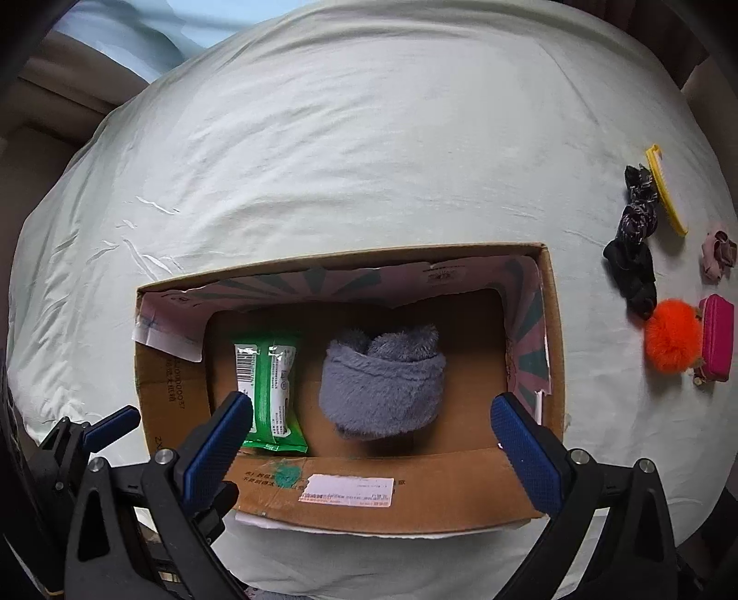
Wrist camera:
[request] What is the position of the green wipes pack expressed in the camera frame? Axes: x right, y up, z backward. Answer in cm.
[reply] (-8.8, -3.6, -22.6)
